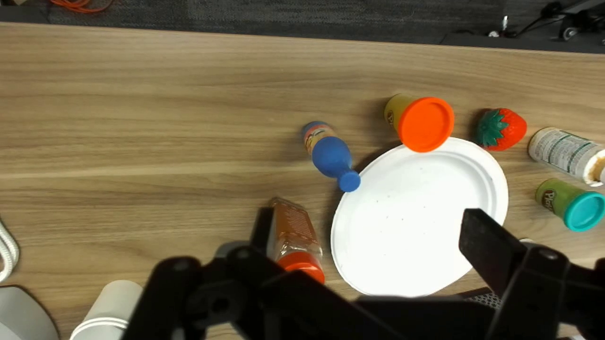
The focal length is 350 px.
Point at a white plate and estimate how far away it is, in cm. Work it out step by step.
Position in the image: (400, 259)
Edges: (364, 293), (469, 142)
Span in pixels = √((469 - 364)² + (293 - 142)²) = 184 px
Real span ≈ 22.1 cm
Distance from the camera = focal length × real span / span in pixels = 350 × 22.1 / 184 = 42.0 cm
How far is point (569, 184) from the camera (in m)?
0.42
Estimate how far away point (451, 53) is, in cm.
34.5
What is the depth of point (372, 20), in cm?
138.9
